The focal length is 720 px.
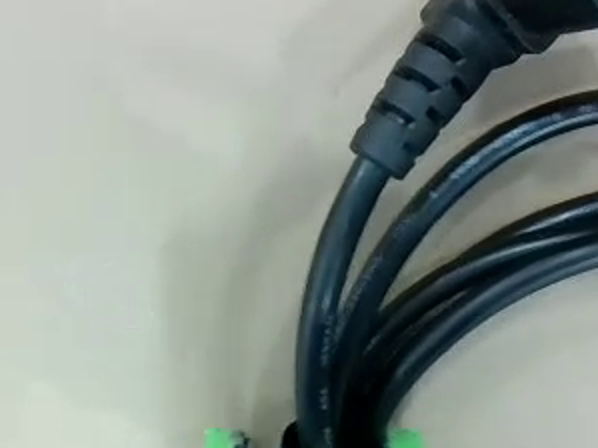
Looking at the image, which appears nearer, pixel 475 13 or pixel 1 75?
pixel 475 13

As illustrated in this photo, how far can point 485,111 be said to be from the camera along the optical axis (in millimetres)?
136

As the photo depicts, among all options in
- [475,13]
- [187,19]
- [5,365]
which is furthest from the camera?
[5,365]

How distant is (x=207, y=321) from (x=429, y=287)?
4.7 cm

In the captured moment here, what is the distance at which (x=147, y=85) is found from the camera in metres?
0.136

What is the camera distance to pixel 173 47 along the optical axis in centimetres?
13.4

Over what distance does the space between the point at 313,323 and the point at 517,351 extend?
0.166ft

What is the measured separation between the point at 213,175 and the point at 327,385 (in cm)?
4.6

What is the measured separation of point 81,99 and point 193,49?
0.024 m

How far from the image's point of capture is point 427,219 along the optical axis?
131mm

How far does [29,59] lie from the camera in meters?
0.135

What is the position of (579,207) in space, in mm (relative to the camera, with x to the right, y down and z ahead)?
(54, -4, 133)

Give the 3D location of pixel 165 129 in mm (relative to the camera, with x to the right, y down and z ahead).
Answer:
(-26, -19, 139)

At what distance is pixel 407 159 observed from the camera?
0.120 metres

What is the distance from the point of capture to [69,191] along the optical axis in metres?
0.142

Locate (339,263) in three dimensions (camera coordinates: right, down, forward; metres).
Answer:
(0.007, 0.007, 0.124)

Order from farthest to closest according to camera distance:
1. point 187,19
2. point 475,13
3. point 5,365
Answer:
1. point 5,365
2. point 187,19
3. point 475,13

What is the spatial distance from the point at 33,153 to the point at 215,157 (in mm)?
38

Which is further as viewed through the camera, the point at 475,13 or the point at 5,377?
the point at 5,377

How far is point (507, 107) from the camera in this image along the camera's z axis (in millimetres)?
136

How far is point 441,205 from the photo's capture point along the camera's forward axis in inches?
5.14

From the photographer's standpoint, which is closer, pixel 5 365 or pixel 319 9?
pixel 319 9

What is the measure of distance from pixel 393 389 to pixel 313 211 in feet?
0.125
